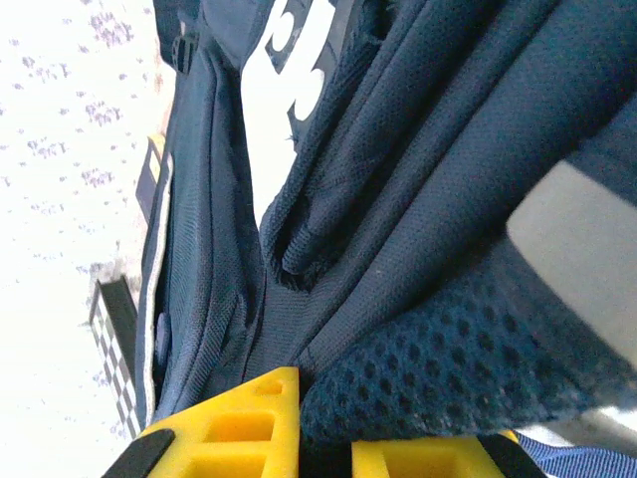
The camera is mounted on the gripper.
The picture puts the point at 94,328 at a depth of 76.7 centimeters.
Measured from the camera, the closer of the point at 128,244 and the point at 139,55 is the point at 139,55.
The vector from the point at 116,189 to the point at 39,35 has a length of 25.5 centimeters.
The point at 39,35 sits 40.7 centimeters from the camera.
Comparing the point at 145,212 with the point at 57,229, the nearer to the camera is the point at 145,212.
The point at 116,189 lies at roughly 62.1 centimeters from the camera.
